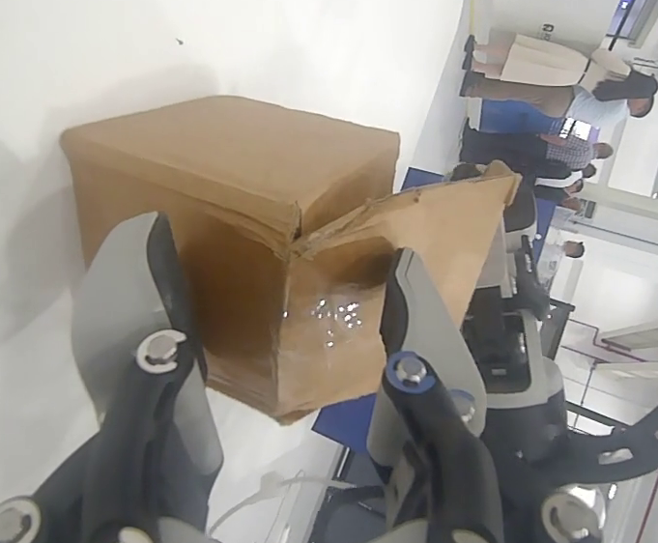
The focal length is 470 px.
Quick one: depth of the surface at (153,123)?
Around 0.144 meters
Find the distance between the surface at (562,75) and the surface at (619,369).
Around 4.843 meters
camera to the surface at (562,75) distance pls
Around 3.777 meters
